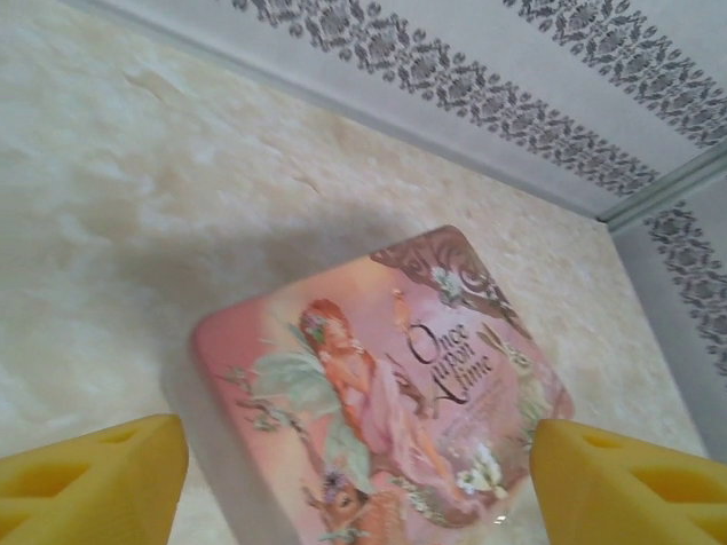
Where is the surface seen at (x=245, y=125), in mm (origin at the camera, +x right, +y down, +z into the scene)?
(-110, -137, 419)

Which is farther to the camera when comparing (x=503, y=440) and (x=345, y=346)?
(x=503, y=440)

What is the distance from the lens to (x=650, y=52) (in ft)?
1.79

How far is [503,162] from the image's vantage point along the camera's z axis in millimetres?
684

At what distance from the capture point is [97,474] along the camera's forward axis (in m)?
0.07

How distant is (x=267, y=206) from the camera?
38.8cm

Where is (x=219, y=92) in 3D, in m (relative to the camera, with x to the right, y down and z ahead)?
(-0.135, -0.169, 0.419)

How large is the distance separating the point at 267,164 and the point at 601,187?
0.61m

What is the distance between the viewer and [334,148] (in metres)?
0.47

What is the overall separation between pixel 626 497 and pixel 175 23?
512 millimetres

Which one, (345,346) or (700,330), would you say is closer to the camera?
(345,346)

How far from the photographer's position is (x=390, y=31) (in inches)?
18.86

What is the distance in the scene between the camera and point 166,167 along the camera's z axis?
1.145 ft

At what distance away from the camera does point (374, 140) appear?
52.3 centimetres

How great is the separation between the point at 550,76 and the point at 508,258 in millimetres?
230

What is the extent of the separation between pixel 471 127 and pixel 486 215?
12.8 centimetres

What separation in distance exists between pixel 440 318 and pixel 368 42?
0.33 m

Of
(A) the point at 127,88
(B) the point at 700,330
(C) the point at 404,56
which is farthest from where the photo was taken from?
(B) the point at 700,330

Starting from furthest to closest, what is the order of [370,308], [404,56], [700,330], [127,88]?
[700,330]
[404,56]
[127,88]
[370,308]

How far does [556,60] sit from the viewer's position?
540 mm

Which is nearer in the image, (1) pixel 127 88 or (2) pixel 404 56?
(1) pixel 127 88

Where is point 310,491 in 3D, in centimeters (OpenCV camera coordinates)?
(-2.5, 10.3, 20.8)

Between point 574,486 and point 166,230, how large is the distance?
1.024ft
